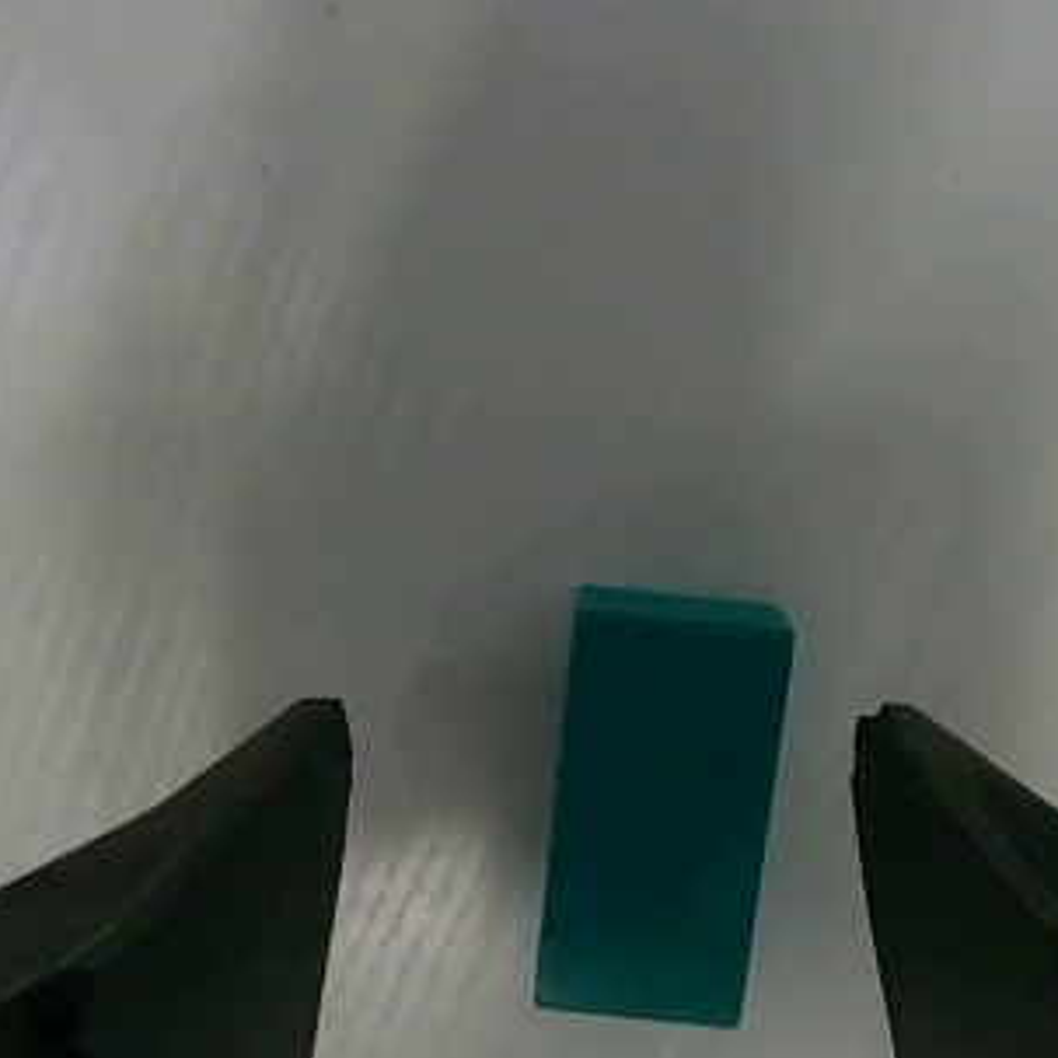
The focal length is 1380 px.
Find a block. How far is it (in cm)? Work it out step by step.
Position in the image: (679, 682)
Edge pixels: (641, 1019), (688, 599)
Apparent size = sqrt((688 - 641)^2 + (1019 - 599)^2) = 423 px
Real size ≈ 4.9 cm
Distance = focal length * real size / apparent size = 1380 * 4.9 / 423 = 16.0 cm
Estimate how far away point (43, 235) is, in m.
0.155
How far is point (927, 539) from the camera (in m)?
0.164
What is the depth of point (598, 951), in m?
0.157
